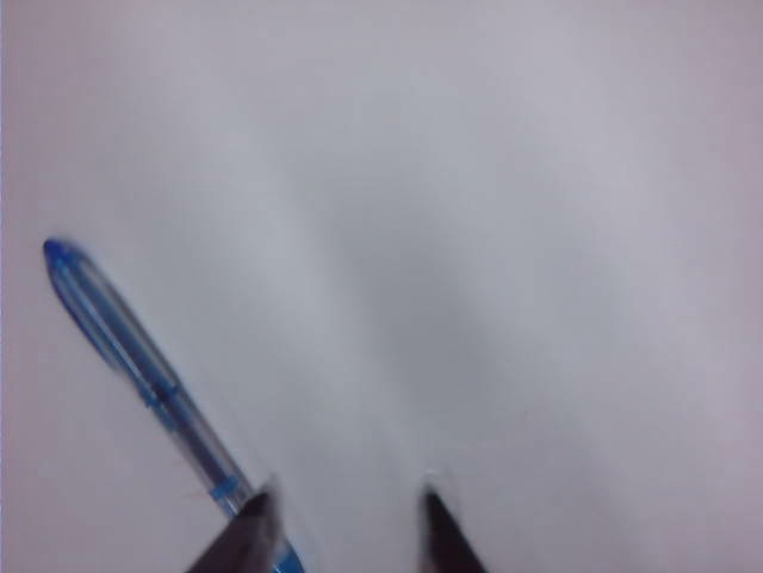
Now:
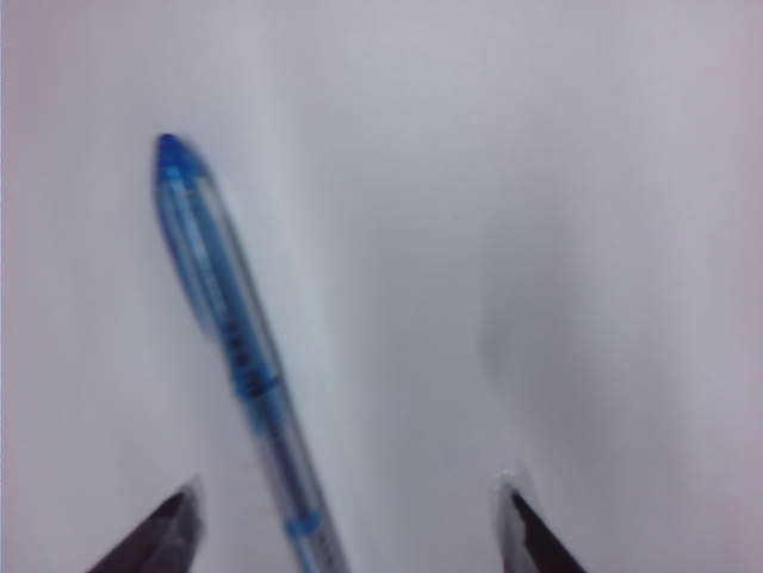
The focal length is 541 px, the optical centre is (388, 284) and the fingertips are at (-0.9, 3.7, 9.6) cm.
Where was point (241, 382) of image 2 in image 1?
[148, 396]
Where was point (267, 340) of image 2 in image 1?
[161, 361]
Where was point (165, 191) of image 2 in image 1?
[58, 277]
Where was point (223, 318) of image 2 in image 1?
[121, 353]
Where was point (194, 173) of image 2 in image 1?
[76, 260]
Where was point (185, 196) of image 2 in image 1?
[72, 278]
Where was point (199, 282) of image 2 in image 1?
[98, 333]
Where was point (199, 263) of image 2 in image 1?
[95, 320]
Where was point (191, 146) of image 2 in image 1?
[72, 244]
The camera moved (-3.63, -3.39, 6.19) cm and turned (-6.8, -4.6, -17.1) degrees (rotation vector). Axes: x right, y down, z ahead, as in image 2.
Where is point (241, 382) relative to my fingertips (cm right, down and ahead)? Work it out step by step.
Match in image 1: (148, 396)
Lens distortion: small
Corrected for the turn = (148, 396) rotated by (6.8, 4.6, 17.1) degrees = (188, 263)
Parallax in y = 263 - 382 = -119 px
Pixels from centre = 263 - 284 = -21 px
Depth = (focal length × move down - pixels from centre × move ahead) / parallax = (541 × (-3.39) - (-21) × 6.19) / (-119) = (-1833.99 - (-129.99)) / (-119) = -1704 / (-119) = 14.3 cm
Right of the camera = (x - centre x) × depth / focal length = (241 - 388) × 14.3 / 541 = -3.9 cm
Down from the camera = (y - centre y) × depth / focal length = (382 - 284) × 14.3 / 541 = 2.6 cm
From the fingertips = (right, down, depth) - fingertips = (-3.9, 2.6, 14.3) - (-0.9, 3.7, 9.6) = (-3.0, -1.1, 4.7) cm
Would closing now pinch that exact spot? no
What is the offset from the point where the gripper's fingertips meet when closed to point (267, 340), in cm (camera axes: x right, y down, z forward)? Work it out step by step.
Match in image 1: (161, 361)
Lens distortion: small
Corrected for the turn = (161, 361) rotated by (6.8, 4.6, 17.1) degrees = (208, 235)
Parallax in y = 235 - 340 = -105 px
Pixels from centre = 235 - 284 = -49 px
Depth = (focal length × move down - pixels from centre × move ahead) / parallax = (541 × (-3.39) - (-49) × 6.19) / (-105) = (-1833.99 - (-303.31)) / (-105) = -1530.68 / (-105) = 14.6 cm
Right of the camera = (x - centre x) × depth / focal length = (267 - 388) × 14.6 / 541 = -3.3 cm
Down from the camera = (y - centre y) × depth / focal length = (340 - 284) × 14.6 / 541 = 1.5 cm
From the fingertips = (right, down, depth) - fingertips = (-3.3, 1.5, 14.6) - (-0.9, 3.7, 9.6) = (-2.4, -2.2, 5.0) cm
Would closing now pinch that exact spot? no
